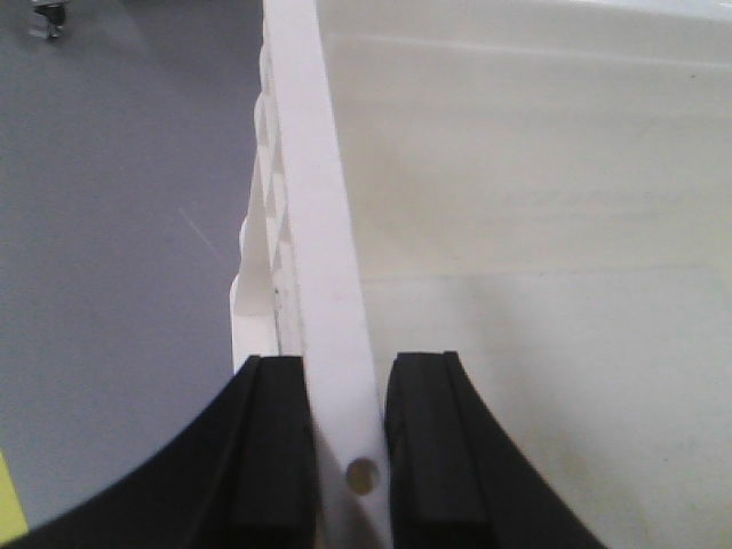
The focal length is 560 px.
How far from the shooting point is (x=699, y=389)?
38.9cm

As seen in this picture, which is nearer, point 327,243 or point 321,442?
point 321,442

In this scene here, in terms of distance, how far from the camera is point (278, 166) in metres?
0.16

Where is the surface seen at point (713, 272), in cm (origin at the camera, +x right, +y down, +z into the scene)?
(28.1, 1.8, 44.3)

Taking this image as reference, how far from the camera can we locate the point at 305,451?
83 millimetres

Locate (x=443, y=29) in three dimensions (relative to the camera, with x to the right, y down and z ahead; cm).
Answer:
(3.1, -7.6, 19.4)

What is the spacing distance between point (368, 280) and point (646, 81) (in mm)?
203

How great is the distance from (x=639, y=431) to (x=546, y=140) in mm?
217

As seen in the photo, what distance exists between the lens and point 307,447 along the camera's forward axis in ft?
0.28

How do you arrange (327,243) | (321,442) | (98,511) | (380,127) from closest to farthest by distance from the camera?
(98,511) < (321,442) < (327,243) < (380,127)

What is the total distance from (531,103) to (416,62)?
6.1 centimetres

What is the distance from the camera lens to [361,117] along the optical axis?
0.752 ft

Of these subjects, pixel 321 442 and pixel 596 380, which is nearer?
pixel 321 442

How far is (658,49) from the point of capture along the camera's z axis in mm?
225

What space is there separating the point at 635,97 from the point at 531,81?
5.6 centimetres

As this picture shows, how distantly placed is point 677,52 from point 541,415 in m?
0.22

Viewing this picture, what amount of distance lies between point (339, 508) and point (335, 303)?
0.04 meters

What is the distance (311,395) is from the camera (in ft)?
0.32

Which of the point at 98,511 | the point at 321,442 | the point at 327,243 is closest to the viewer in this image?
the point at 98,511

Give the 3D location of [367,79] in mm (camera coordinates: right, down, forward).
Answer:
(6, -63, 209)

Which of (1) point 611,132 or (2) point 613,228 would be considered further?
(2) point 613,228

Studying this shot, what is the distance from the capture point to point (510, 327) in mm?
379

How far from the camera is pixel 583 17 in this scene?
20.4 centimetres
